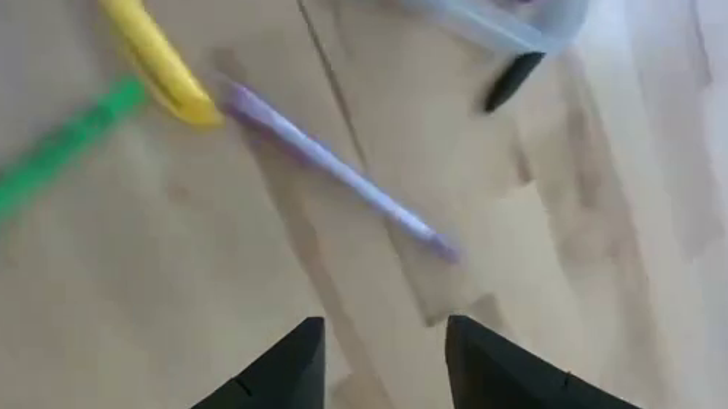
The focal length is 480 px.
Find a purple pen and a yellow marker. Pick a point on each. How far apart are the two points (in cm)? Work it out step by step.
Purple pen: pixel (245, 104), depth ≈ 20.1 cm
Yellow marker: pixel (177, 89), depth ≈ 18.3 cm
Gap across the image ≈ 2.3 cm
Depth gap = 20.1 - 18.3 = 1.8 cm
Straight-line distance = sqrt(gap across the image^2 + depth gap^2) = sqrt(2.3^2 + 1.8^2) = 2.9 cm
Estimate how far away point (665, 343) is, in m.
0.31
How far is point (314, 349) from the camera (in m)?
0.09
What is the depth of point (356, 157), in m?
0.22
